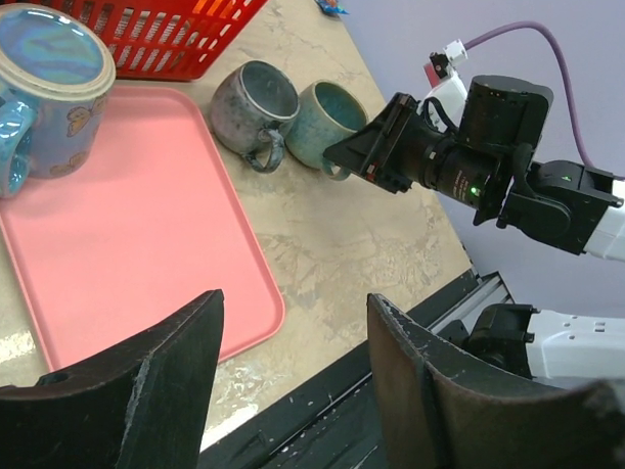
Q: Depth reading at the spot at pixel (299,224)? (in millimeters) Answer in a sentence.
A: Its depth is about 512 mm.
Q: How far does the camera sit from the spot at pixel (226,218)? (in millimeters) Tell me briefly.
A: Roughly 446 mm from the viewpoint.
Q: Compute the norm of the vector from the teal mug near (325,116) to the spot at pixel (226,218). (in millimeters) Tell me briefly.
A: 173 mm or so.
